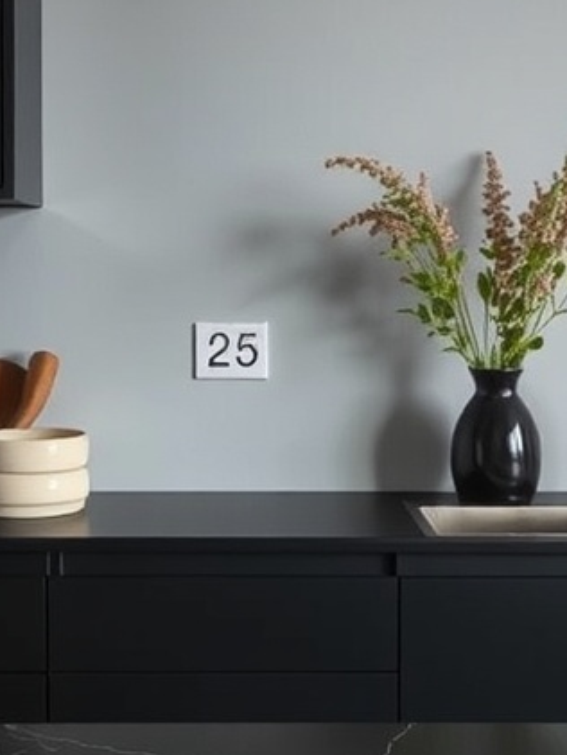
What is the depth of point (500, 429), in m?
2.70
